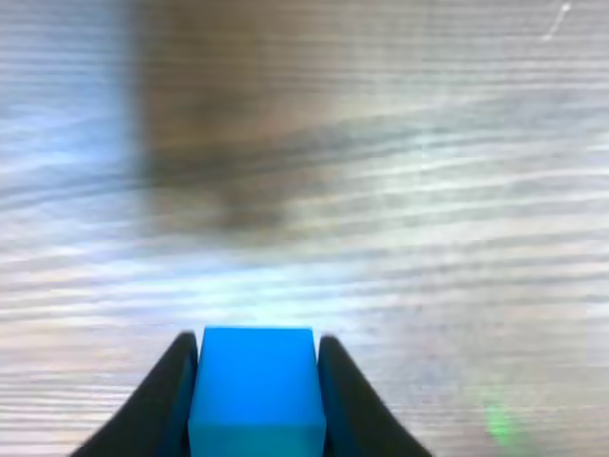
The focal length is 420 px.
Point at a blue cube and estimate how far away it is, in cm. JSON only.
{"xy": [258, 417], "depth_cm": 7.8}
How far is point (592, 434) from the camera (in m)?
0.207
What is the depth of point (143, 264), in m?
0.157
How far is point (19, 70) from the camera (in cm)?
12.5
